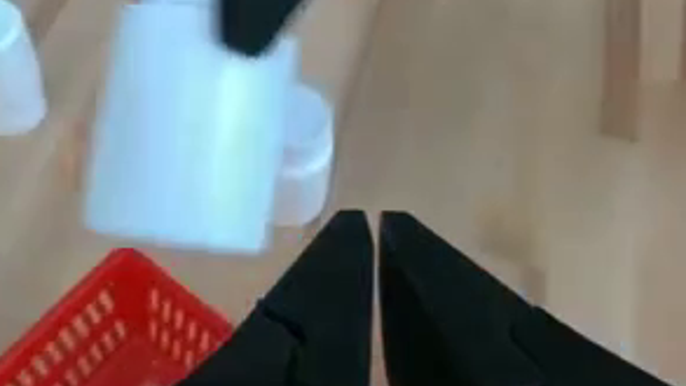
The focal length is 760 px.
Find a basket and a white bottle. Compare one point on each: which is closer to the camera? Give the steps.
Basket: at (129, 333), depth ~ 34.1 cm
White bottle: at (188, 134), depth ~ 14.9 cm
Compare the depths: 14.9 < 34.1
Closer: white bottle
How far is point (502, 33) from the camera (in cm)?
48.1
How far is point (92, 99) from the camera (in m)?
0.429
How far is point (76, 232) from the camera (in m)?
0.379
